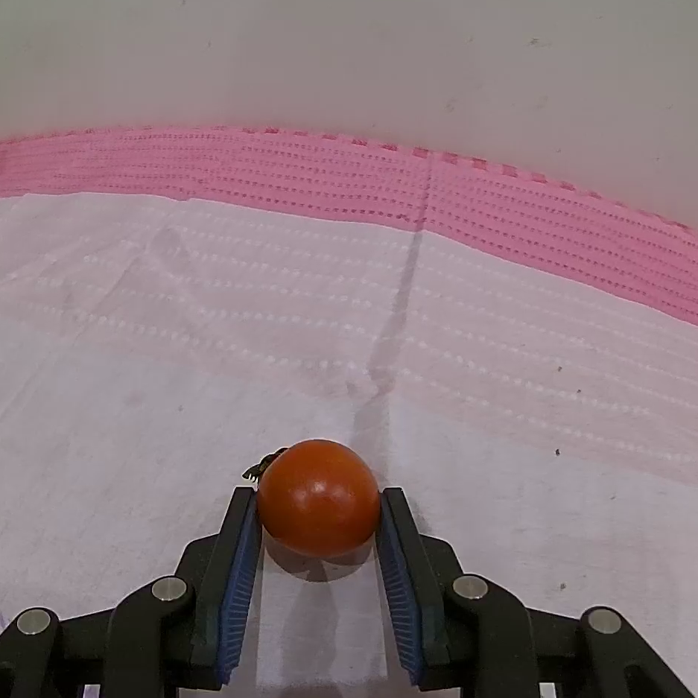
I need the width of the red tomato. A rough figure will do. 30mm.
